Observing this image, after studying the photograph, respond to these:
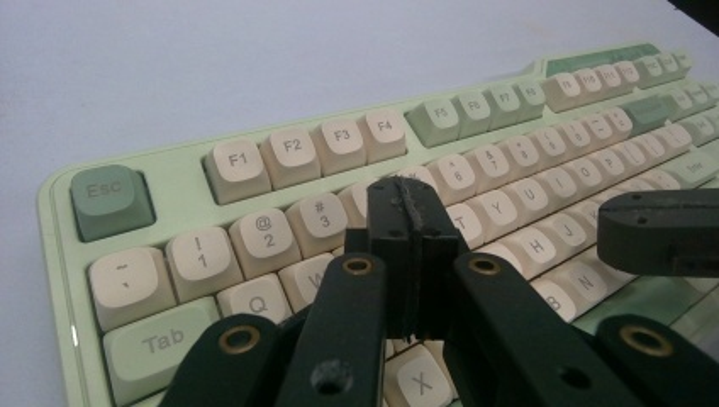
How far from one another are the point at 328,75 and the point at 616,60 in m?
0.18

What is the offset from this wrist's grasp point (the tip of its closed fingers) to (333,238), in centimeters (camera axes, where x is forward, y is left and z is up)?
(0.3, 1.8, -0.4)

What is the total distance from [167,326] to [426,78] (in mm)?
199

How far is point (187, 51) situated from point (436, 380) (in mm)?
198

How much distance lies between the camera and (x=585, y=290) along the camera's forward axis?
0.13 metres

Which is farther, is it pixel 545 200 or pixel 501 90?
pixel 501 90

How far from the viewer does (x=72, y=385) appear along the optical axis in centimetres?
8.6

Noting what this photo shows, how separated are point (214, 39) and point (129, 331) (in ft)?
0.57

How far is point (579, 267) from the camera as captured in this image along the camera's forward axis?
13.5 cm

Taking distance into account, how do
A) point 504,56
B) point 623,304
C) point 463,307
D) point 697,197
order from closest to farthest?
1. point 463,307
2. point 697,197
3. point 623,304
4. point 504,56

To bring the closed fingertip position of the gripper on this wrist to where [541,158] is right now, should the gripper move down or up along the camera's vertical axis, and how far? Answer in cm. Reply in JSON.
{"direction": "up", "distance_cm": 2.6}

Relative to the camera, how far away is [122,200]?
101 millimetres

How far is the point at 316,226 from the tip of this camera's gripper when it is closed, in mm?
24

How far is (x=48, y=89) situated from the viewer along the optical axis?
0.537ft

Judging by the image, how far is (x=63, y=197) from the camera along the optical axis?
10.6 cm

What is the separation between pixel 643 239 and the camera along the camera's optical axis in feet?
0.36

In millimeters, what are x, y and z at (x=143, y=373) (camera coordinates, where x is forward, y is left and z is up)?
(85, 50, -40)

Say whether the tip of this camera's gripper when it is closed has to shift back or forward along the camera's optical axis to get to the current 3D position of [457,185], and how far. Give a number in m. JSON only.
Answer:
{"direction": "forward", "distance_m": 0.025}

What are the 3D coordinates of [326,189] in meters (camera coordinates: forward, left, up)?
(0.129, 0.011, 0.005)

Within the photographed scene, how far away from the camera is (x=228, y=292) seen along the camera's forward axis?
0.10 m

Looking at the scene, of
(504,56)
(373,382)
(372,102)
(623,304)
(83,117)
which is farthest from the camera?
(504,56)

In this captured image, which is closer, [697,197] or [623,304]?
[697,197]

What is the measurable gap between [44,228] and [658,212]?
180 mm

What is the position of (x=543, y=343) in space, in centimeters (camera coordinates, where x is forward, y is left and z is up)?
(5.2, -2.7, -2.0)

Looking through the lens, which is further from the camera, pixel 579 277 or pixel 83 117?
pixel 83 117

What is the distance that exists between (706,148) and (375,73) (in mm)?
192

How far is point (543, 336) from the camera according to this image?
54 mm
